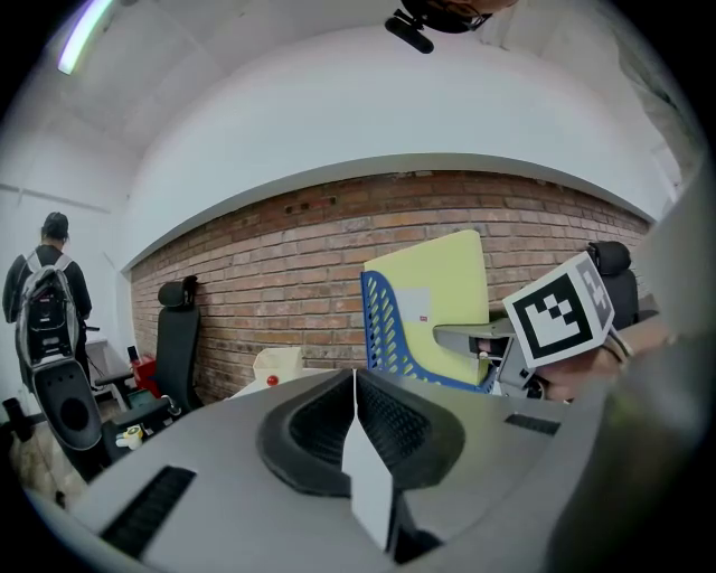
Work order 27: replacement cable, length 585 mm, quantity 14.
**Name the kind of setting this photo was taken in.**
An indoor room, like an office or lab

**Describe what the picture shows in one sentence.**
A wide-angle view from a gripper shows a blue and yellow holder-like object near another gripper with a black-and-white marker cube, with office chairs and a person wearing a backpack in the room.

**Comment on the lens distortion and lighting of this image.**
The image is brightly lit and has strong fisheye distortion with dark corners.

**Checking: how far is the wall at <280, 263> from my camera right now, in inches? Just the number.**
25.4

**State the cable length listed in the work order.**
585 mm

